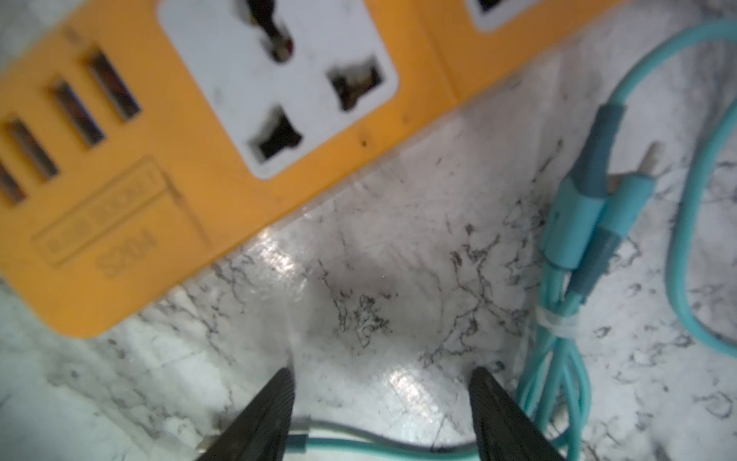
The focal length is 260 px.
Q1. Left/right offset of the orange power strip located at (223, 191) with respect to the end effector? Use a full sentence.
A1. The off-center distance of the orange power strip located at (223, 191) from the gripper centerline is 32mm left.

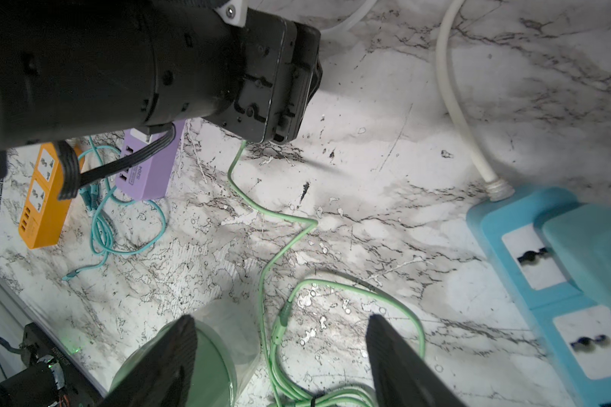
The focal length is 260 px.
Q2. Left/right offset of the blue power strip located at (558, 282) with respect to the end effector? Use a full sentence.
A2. The off-center distance of the blue power strip located at (558, 282) from the gripper centerline is 158mm right.

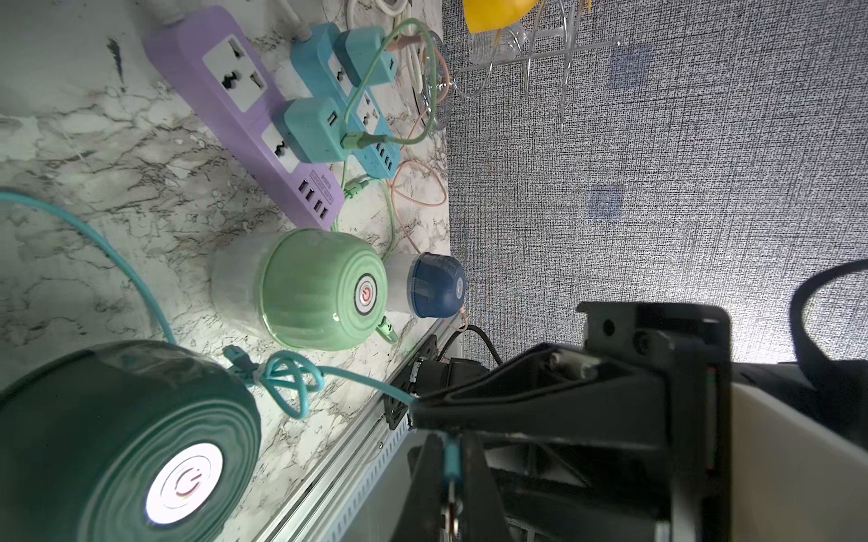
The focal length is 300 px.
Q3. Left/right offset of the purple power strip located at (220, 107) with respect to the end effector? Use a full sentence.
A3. The off-center distance of the purple power strip located at (220, 107) from the gripper centerline is 146mm left.

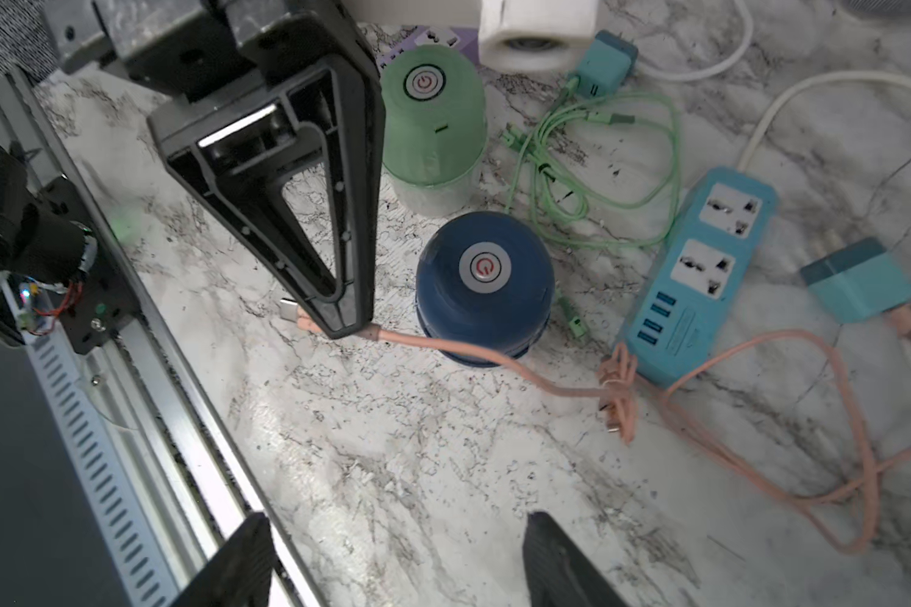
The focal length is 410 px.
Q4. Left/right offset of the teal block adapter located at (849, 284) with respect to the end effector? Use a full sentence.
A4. The off-center distance of the teal block adapter located at (849, 284) from the gripper centerline is 309mm right.

